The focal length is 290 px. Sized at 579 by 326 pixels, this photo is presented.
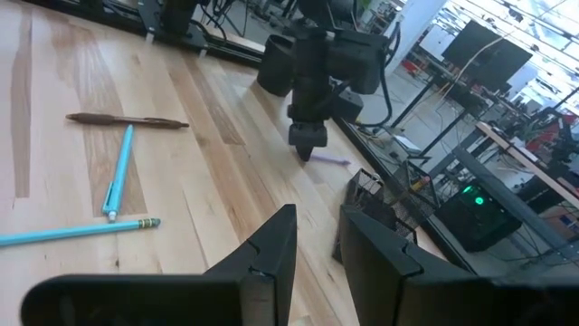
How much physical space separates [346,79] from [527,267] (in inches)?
129.35

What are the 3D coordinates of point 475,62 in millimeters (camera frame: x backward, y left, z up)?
(-2848, -1806, 993)

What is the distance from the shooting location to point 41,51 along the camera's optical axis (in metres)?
0.38

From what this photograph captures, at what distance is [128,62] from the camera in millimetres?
466

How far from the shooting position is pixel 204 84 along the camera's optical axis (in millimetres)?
542

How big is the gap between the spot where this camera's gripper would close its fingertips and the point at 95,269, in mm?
219

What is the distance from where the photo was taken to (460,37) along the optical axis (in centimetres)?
297.6

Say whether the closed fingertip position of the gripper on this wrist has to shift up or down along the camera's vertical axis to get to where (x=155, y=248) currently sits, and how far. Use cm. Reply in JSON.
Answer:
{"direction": "down", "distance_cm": 6.0}

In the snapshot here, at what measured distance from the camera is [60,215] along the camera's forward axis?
0.25 m

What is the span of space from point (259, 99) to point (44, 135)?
1.270 feet

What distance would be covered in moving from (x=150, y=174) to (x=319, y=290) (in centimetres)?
23.4

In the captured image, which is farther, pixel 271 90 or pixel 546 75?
pixel 546 75

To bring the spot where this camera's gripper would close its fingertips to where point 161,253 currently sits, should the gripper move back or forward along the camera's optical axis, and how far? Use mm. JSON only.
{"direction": "forward", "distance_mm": 164}

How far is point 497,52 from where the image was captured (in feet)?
8.94

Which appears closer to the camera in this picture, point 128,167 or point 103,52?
point 128,167

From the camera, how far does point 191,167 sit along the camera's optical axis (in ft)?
1.22

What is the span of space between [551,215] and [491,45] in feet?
5.35

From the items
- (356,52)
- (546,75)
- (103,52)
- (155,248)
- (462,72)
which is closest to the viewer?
(155,248)

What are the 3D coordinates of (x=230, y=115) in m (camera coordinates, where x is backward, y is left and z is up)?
(-0.510, 0.105, 0.085)

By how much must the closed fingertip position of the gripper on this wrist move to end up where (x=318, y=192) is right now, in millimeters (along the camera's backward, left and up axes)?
(-372, -36, -27)

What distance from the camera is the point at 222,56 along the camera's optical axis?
2.184 ft

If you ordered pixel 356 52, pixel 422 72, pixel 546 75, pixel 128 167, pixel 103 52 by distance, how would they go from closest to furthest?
pixel 128 167
pixel 356 52
pixel 103 52
pixel 546 75
pixel 422 72

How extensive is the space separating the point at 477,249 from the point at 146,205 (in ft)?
9.67

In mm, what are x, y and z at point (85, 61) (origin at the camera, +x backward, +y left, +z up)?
(-413, 291, 147)

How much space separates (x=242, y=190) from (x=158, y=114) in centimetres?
16.2

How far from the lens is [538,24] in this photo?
3330mm

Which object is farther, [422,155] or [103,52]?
[422,155]
